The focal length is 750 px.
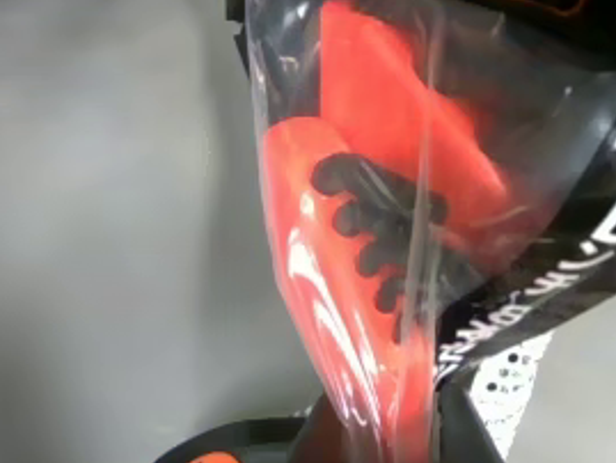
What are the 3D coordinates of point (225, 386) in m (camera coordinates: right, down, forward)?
(-0.016, 0.031, 0.156)

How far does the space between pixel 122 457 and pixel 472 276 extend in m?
0.09

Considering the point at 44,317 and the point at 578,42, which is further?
the point at 44,317

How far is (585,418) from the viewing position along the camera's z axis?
180 millimetres

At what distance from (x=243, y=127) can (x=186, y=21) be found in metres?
0.02

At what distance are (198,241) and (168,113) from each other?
0.084ft

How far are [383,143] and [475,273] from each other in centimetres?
2.4

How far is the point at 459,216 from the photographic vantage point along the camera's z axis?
108 millimetres

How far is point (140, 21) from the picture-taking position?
5.54 inches

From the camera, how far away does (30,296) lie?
0.477 feet

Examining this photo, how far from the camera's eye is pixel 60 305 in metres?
0.15

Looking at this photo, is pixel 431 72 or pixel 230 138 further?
pixel 230 138

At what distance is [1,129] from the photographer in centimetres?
13.9

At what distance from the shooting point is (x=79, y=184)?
0.471 feet

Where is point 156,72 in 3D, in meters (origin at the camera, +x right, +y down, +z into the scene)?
(-0.028, -0.030, 0.143)

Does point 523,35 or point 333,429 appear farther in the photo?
point 523,35

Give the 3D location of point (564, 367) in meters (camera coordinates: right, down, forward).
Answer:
(0.062, 0.033, 0.176)

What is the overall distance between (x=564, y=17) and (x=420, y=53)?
0.90 inches

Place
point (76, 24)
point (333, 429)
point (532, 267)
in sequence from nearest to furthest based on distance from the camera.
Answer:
point (333, 429) < point (532, 267) < point (76, 24)

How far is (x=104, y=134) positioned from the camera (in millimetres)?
143

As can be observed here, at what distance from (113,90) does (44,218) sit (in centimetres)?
2.7

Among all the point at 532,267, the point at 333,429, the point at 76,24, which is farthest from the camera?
the point at 76,24

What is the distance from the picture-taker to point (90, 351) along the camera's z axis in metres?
0.15
